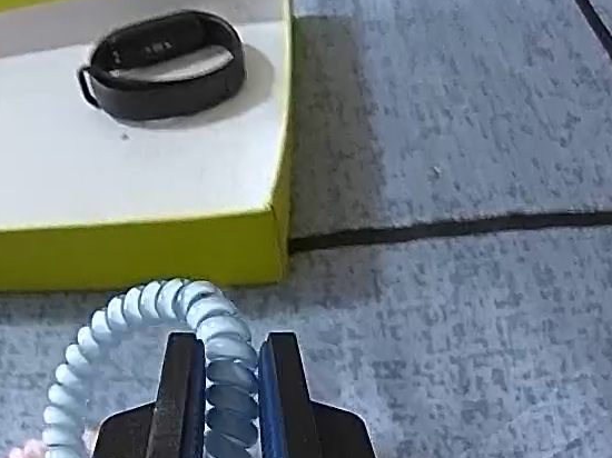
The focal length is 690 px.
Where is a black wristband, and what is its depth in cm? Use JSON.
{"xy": [127, 97], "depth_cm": 25.3}
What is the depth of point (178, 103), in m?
0.253
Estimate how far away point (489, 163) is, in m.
0.215
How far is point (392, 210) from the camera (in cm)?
21.1
